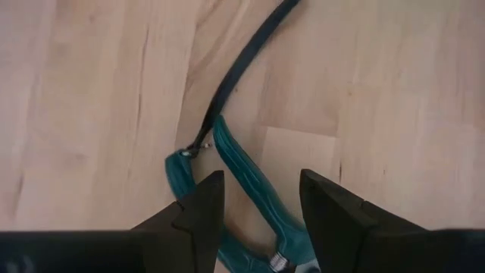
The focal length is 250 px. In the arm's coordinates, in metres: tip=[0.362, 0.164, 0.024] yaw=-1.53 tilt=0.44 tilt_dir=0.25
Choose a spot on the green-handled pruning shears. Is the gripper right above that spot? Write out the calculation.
Green-handled pruning shears: pixel (242, 178)
Where the gripper would land: (264, 175)
Gap right in the picture ≈ -0.011 m
Gap up in the picture ≈ -0.003 m
Picture right, in the arm's axes = (cos(yaw), sin(yaw)) = (cos(-1.53), sin(-1.53)) = (0.041, -0.999)
Picture up, in the arm's axes = (-sin(yaw), cos(yaw)) = (0.999, 0.041)
Move = gap right × picture right + gap up × picture up = -0.011 × (0.041, -0.999) + (-0.003) × (0.999, 0.041) = (-0.003, 0.011) m
Goal = tip + move = (0.362, 0.164) + (-0.003, 0.011) = (0.359, 0.175) m
Distance to move = √((-0.003)² + 0.011²) = 0.011 m
Lined up (within 0.02 m)? 0.011 < 0.02, so yes
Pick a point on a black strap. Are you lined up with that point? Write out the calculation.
Black strap: pixel (236, 69)
Where the gripper would land: (264, 175)
Gap right in the picture ≈ -0.015 m
Gap up in the picture ≈ 0.060 m
Picture right, in the arm's axes = (cos(yaw), sin(yaw)) = (cos(-1.53), sin(-1.53)) = (0.041, -0.999)
Picture up, in the arm's axes = (-sin(yaw), cos(yaw)) = (0.999, 0.041)
Move = gap right × picture right + gap up × picture up = -0.015 × (0.041, -0.999) + 0.060 × (0.999, 0.041) = (0.059, 0.017) m
Goal = tip + move = (0.362, 0.164) + (0.059, 0.017) = (0.421, 0.181) m
Distance to move = √(0.059² + 0.017²) = 0.061 m
Lined up (within 0.02 m)? 0.061 ≥ 0.02, so no
